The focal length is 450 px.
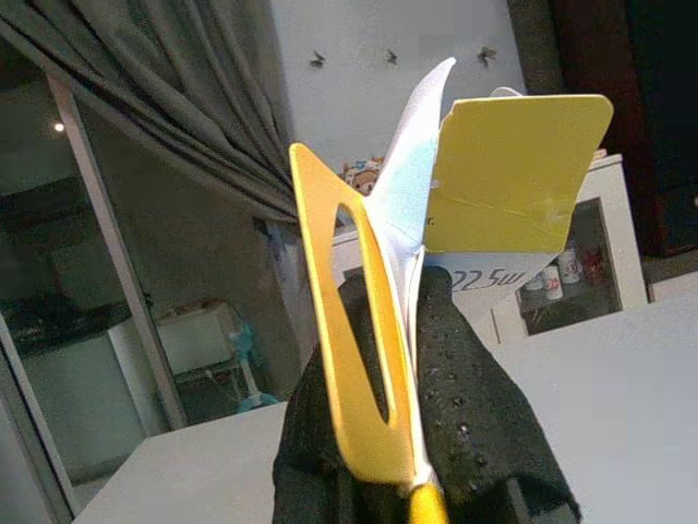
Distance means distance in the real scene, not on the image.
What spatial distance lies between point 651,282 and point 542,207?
108.2 centimetres

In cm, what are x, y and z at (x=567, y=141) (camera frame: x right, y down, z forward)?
(5.0, -2.7, 10.1)

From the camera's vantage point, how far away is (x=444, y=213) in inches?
4.40

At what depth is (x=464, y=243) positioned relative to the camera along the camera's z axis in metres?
0.12

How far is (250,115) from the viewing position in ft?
3.82

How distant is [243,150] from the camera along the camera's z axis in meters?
1.19

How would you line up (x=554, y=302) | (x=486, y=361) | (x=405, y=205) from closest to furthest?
(x=486, y=361)
(x=405, y=205)
(x=554, y=302)

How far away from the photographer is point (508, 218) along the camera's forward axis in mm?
115

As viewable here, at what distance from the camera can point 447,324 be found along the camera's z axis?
70 mm

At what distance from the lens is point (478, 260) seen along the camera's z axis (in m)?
0.12

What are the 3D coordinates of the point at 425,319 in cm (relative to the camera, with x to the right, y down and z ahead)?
(1.2, 0.9, 7.1)

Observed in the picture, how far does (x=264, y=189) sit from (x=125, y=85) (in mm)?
440

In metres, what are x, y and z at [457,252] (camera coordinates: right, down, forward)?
(0.029, -0.002, 0.121)

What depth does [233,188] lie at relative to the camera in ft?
4.00

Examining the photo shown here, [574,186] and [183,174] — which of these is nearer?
[574,186]

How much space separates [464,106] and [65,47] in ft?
4.54

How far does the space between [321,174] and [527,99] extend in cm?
5.1

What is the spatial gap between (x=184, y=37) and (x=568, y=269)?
112.5cm

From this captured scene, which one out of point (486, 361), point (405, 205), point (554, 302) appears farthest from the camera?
point (554, 302)

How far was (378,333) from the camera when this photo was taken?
0.06 meters

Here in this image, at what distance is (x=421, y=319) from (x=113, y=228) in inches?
56.81

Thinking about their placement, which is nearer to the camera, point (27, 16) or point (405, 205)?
point (405, 205)

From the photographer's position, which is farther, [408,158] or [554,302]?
[554,302]
